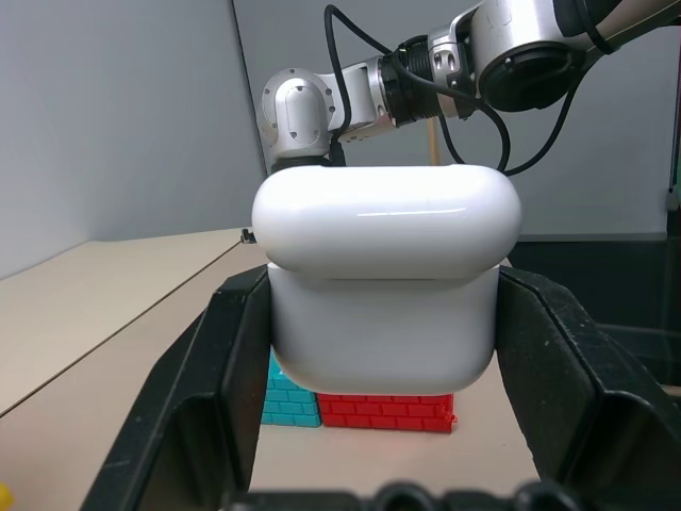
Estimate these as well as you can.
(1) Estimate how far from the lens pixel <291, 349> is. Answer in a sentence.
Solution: Seen from the camera, pixel <291, 349> lies at a depth of 9 centimetres.
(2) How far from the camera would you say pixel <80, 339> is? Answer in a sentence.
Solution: From the lens, pixel <80, 339> is about 41 centimetres away.
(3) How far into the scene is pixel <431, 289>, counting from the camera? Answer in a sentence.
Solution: The distance from the camera to pixel <431, 289> is 8 centimetres.
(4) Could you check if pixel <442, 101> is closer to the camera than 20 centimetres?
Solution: No.
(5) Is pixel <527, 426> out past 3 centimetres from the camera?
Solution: Yes.
